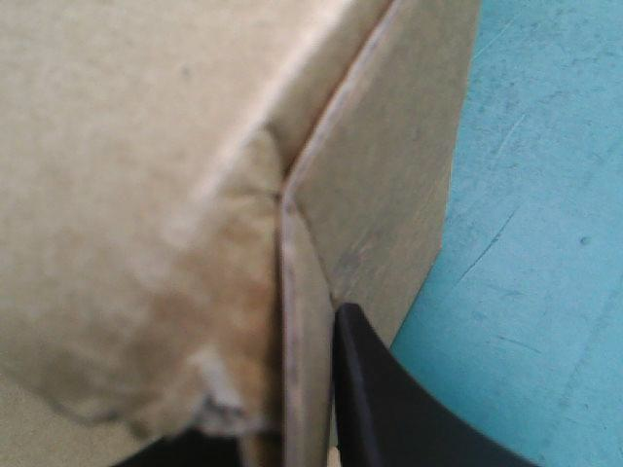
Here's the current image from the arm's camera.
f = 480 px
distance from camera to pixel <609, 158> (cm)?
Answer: 23cm, roughly.
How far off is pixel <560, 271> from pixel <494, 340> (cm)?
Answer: It's about 4cm.
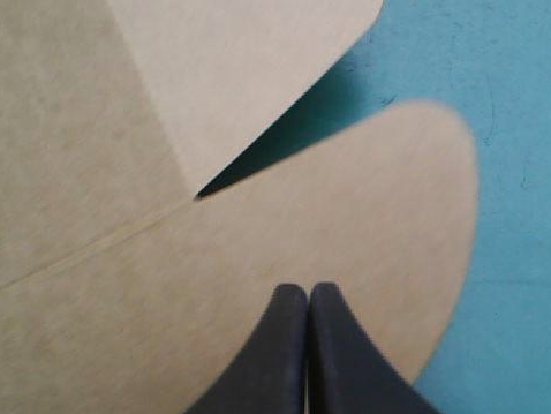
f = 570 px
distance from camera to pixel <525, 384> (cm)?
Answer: 22cm, roughly.
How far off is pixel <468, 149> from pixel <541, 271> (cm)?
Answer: It's about 6cm.
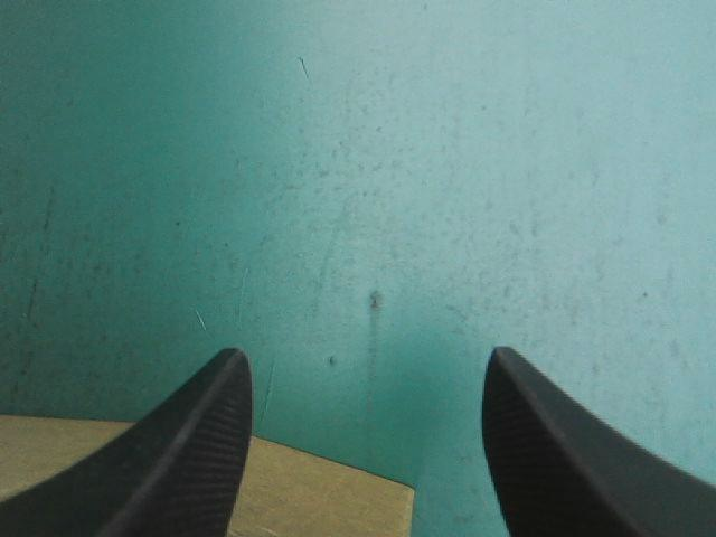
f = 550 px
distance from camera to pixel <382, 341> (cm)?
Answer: 29cm, roughly.
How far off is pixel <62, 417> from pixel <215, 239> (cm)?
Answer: It's about 12cm.
